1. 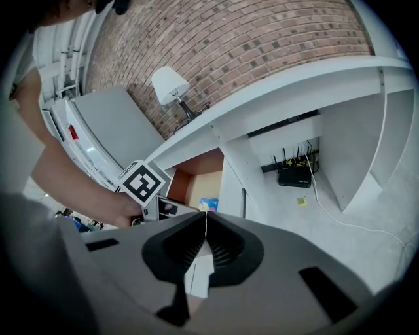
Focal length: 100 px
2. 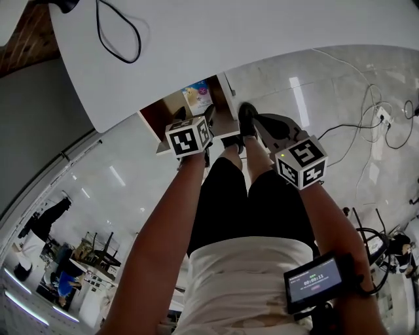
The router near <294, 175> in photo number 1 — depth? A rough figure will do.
25 inches
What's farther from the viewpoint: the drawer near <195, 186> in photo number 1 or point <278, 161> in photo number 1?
point <278, 161> in photo number 1
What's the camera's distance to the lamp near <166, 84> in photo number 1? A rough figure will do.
17 inches
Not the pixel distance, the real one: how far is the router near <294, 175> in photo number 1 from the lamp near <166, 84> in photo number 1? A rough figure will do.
42 inches
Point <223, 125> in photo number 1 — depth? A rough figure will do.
9 inches
